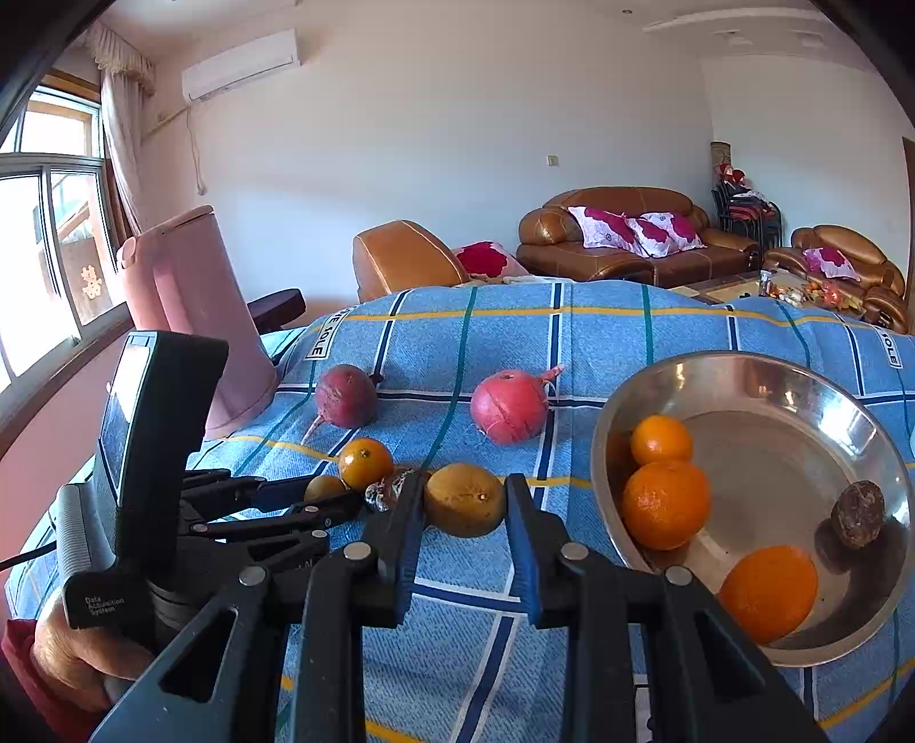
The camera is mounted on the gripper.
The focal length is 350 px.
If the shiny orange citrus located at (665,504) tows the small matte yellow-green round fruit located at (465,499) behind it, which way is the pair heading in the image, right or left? Right
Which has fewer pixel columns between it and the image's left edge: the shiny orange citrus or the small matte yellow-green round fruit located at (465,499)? The small matte yellow-green round fruit
